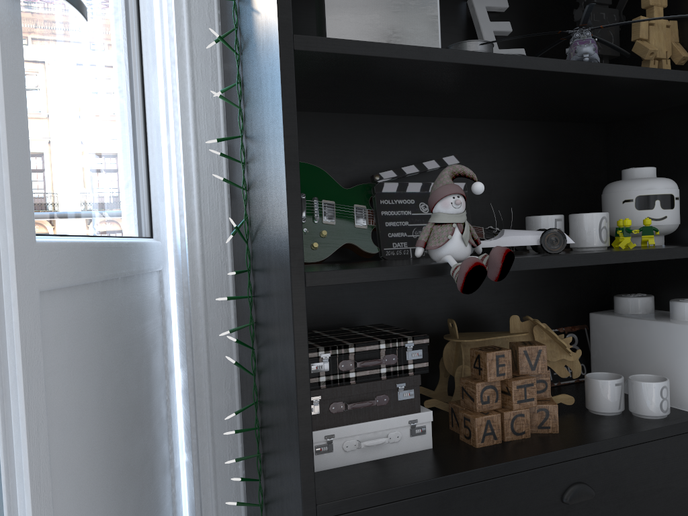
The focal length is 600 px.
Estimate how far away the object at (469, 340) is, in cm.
116.1
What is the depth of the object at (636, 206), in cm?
119.6
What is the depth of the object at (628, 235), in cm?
104.5
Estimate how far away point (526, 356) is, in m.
1.01
